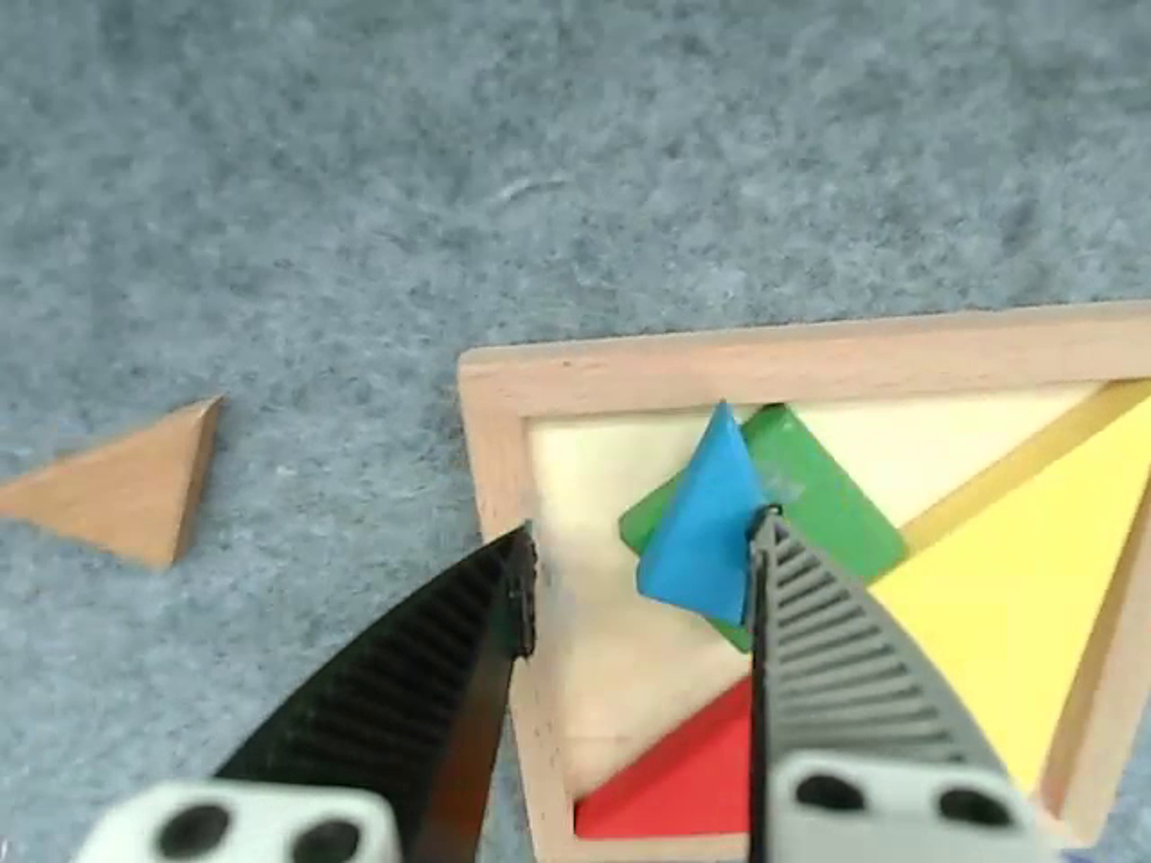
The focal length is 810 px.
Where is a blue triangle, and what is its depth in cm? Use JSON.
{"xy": [693, 531], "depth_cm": 12.5}
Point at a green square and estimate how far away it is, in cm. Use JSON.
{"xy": [819, 513], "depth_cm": 13.5}
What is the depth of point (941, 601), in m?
0.14
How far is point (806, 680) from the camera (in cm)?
8.9
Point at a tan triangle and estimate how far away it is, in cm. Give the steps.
Location: (126, 495)
Edges: (105, 443), (158, 569)
Size in pixels = sqrt((158 - 105)^2 + (569 - 443)^2) = 137 px
True size ≈ 2.5 cm
Depth = focal length * true size / size in pixels = 810 * 2.5 / 137 = 14.8 cm
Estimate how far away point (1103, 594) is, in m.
0.14
